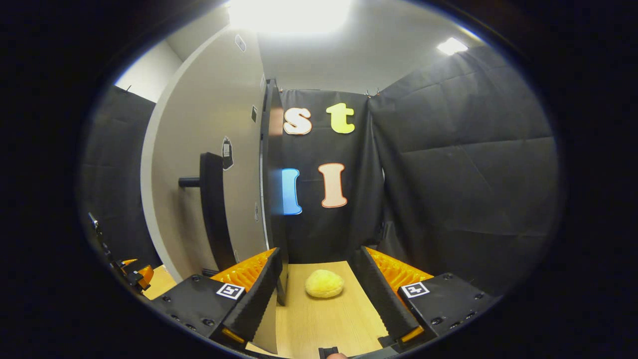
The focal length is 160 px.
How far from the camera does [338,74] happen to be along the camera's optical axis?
113.1 cm

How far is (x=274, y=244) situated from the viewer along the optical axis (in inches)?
16.10

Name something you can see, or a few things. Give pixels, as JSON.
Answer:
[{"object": "long black handle", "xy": [214, 212]}]

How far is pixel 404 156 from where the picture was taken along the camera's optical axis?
2.442 feet

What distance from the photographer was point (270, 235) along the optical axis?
0.388 m

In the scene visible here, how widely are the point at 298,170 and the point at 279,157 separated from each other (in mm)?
308

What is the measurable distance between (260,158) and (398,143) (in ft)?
2.458

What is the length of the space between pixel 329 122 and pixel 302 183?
0.518 metres

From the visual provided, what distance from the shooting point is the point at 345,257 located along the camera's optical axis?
0.961m

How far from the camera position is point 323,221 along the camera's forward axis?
0.956 metres

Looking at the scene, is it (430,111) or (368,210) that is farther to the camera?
(368,210)

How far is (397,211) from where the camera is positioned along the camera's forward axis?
815 mm

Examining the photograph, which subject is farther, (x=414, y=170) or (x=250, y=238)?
(x=414, y=170)

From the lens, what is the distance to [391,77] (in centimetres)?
113.5

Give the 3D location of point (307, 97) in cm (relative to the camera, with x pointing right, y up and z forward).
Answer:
(-9.2, 74.7, 105.3)

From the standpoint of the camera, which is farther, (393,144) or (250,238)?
(393,144)

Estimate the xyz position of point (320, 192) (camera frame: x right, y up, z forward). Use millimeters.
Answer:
(6, -68, 968)

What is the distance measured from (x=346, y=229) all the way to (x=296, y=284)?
20.90 inches
